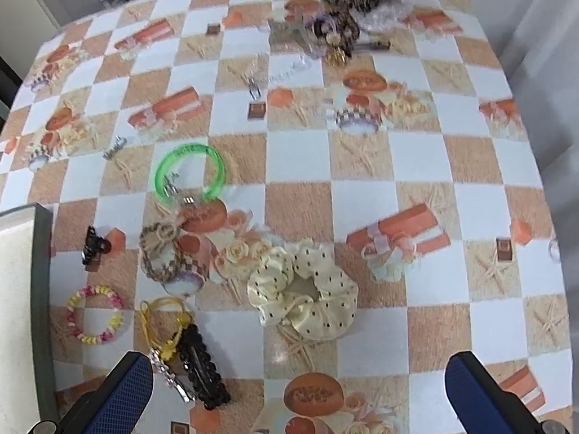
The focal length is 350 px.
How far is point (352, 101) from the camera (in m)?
0.369
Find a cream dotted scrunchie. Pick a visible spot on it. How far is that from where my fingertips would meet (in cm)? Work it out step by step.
Where the fingertips would meet: pixel (300, 352), depth ≈ 12.9 cm
Cream dotted scrunchie: pixel (323, 318), depth ≈ 29.0 cm
Forward = object depth - fingertip depth = 29.0 - 12.9 = 16.1 cm
Right of the fingertips ≈ 2.1 cm
Down from the fingertips ≈ 1.5 cm
Straight-line distance = sqrt(forward^2 + right^2 + down^2) = sqrt(16.1^2 + 2.1^2 + 1.5^2) = 16.3 cm
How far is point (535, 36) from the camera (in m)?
0.439
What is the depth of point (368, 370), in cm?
29.9
